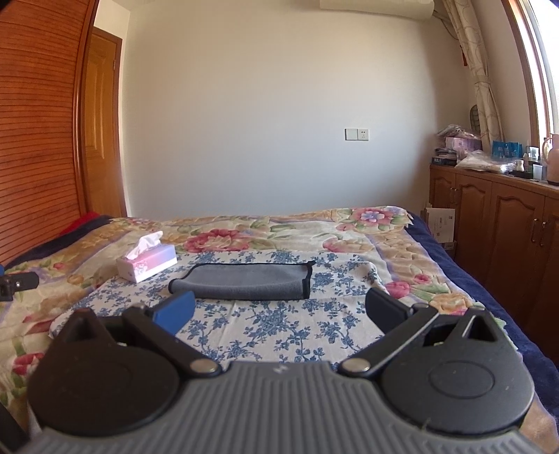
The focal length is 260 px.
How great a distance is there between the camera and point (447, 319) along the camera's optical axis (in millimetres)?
75

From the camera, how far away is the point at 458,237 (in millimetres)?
1237

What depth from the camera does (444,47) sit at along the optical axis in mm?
1275

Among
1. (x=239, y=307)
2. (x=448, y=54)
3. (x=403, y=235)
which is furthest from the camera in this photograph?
(x=448, y=54)

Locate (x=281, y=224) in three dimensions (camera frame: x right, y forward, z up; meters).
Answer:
(-0.002, 0.993, 0.020)

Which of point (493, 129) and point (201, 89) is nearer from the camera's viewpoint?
point (493, 129)

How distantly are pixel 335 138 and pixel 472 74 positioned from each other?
3.490ft

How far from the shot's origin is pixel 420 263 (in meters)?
0.597

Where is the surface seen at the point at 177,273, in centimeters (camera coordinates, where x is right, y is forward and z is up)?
(-25.2, 58.5, -10.7)

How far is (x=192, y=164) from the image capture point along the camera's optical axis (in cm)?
173.8

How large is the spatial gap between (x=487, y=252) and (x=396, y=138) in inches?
38.09

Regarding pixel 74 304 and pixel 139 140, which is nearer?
pixel 74 304

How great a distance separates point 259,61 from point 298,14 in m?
0.481

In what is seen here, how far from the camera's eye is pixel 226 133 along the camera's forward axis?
1.657 meters

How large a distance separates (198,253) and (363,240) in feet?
1.648

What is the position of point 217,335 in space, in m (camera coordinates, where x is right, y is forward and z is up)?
(-0.096, 0.356, -0.158)

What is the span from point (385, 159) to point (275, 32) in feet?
3.848

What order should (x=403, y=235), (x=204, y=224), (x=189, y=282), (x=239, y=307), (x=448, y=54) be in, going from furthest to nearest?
(x=448, y=54), (x=204, y=224), (x=403, y=235), (x=189, y=282), (x=239, y=307)

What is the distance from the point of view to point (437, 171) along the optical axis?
1.461 meters

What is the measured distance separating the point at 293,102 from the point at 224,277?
140.1 cm

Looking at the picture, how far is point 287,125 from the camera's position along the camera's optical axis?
1.609m

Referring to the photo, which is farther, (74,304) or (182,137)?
(182,137)

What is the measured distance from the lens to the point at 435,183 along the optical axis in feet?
4.980
